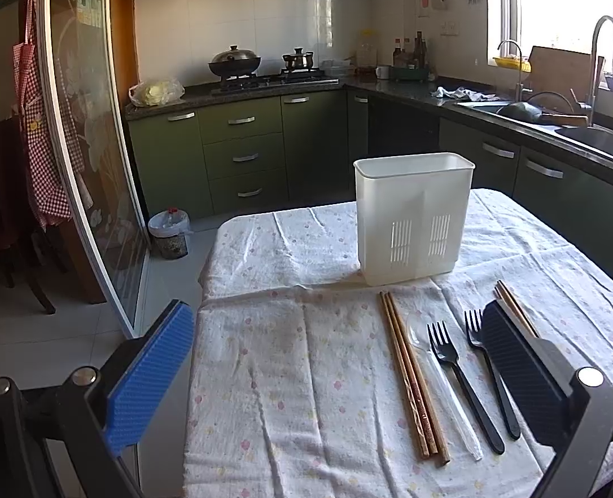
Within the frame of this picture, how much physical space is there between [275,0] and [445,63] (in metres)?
1.256

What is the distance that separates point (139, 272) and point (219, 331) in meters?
1.428

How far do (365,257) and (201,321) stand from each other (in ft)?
0.736

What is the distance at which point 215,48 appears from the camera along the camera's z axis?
202.3cm

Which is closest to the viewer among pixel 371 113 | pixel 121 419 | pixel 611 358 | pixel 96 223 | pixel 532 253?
pixel 121 419

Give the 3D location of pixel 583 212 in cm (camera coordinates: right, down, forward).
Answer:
(69.2, -7.1, 66.7)

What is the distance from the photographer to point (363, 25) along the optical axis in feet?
7.252

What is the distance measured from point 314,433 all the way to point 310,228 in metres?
0.381

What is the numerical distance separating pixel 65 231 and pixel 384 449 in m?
1.614

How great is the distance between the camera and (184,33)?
1.903 meters

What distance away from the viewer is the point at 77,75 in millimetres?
990

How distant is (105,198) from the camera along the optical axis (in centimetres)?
128.2

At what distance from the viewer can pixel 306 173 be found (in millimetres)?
2123

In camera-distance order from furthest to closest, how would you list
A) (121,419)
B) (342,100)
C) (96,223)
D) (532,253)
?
1. (342,100)
2. (96,223)
3. (532,253)
4. (121,419)

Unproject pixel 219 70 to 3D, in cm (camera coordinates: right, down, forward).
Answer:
(-53.8, -104.4, 182.7)

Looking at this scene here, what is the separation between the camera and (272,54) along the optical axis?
2156 millimetres

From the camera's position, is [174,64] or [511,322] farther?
[174,64]

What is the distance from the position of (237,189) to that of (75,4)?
139.6 centimetres

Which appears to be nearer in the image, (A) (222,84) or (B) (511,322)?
(B) (511,322)

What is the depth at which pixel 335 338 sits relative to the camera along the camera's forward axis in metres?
0.387

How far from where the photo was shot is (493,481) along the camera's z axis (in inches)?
8.41

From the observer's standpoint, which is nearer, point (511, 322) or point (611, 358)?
point (511, 322)

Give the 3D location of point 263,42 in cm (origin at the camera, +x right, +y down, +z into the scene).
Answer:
(-32.9, -141.9, 209.2)
